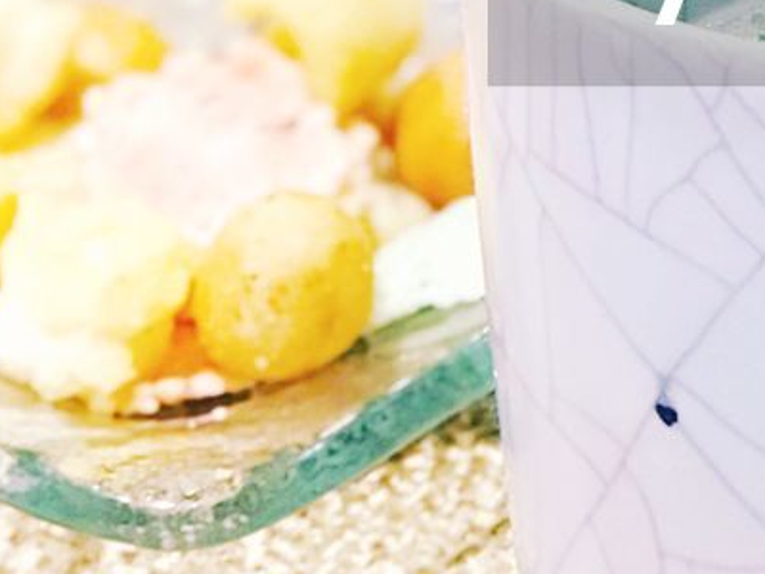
Please work out how wide the yellow food piece at pixel (85, 293) is.
1. 0.019 m
2. 0.060 m
3. 0.034 m
4. 0.108 m
1.
What distance separates the yellow food piece at pixel (85, 293) from the camera?
1. 0.414 m
2. 0.725 m
1.
